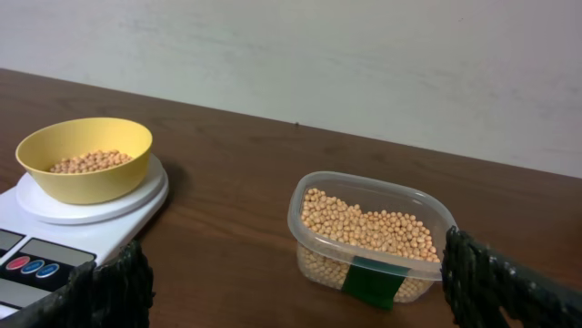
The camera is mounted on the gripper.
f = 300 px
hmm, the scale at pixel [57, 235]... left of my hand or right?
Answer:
Left
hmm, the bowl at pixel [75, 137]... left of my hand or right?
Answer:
Left
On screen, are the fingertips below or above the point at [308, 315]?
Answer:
Above
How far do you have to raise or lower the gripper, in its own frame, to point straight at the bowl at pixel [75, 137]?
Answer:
4.2 centimetres down
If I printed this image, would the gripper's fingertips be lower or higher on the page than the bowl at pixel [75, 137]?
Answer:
Lower
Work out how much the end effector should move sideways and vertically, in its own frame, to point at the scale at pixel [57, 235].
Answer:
21.6 centimetres left, 10.4 centimetres down
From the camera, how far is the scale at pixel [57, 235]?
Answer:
~27.2 centimetres
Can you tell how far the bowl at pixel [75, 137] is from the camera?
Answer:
~33.7 centimetres
